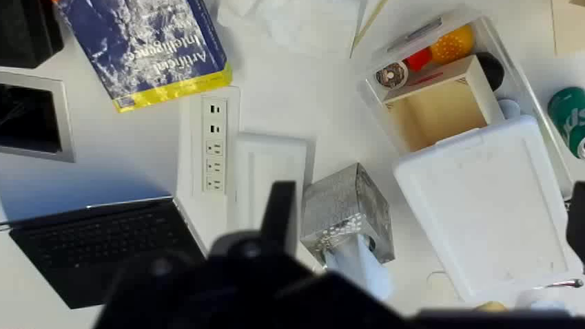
<question>Please tell me the depth of the surface at <121, 140> as seen from the camera. Roughly is fine.</question>
<answer>856 millimetres</answer>
<question>I'd like the distance from the camera to the tissue box. Roughly is fine. If it isn't there, say "missing".</question>
<answer>744 millimetres</answer>
<question>What is the distance between the book at <133, 10> and the surface at <457, 210>, measured point to point? Roughly is fine. If it isn't there, say "missing".</question>
<answer>530 millimetres</answer>
<question>Does this frame include the white lid?</question>
<answer>Yes</answer>
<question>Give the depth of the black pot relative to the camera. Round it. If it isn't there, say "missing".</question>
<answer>missing</answer>
